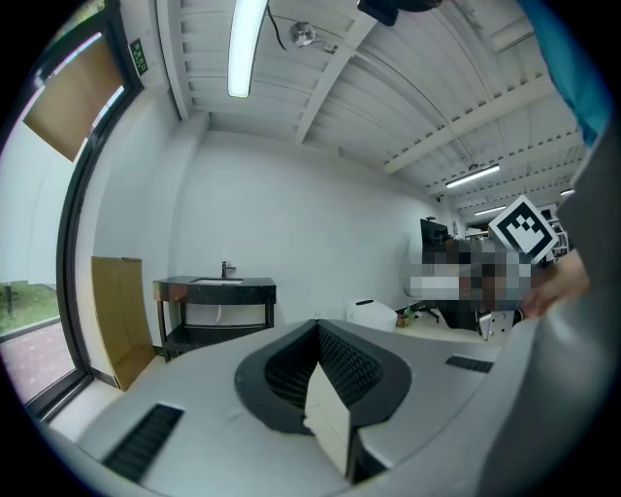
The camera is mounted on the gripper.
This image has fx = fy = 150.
Say which is nearer to the lens: point x=340, y=271 or point x=251, y=263. Point x=251, y=263.
how far away is point x=346, y=171 from the camera in this shot
In cm, please. 226 cm.
How distant is point x=209, y=210 from point x=340, y=271 in cm? 185 cm.
How far does point x=209, y=210 lie from the point of view of this shot in cm? 147 cm.
Range to point x=327, y=165 in cm? 213 cm.
What depth would a depth sensor at the camera report for point x=374, y=240 in cm? 232 cm.
Report the depth value at point x=392, y=276. In cm, please. 242 cm.
